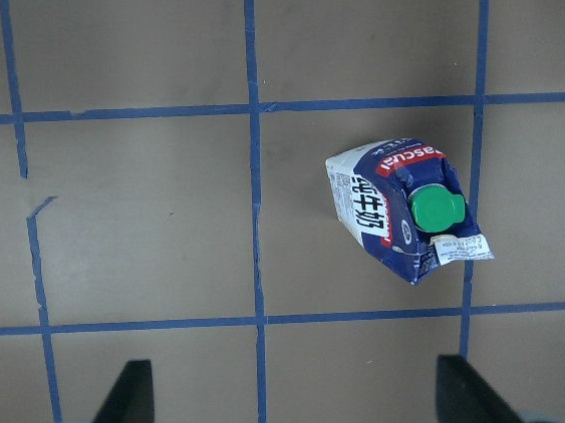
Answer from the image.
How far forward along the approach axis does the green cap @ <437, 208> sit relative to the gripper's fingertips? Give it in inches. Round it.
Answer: 6 inches
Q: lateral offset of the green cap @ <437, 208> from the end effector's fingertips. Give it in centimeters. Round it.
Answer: right 11 centimeters
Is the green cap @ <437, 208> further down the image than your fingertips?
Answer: no
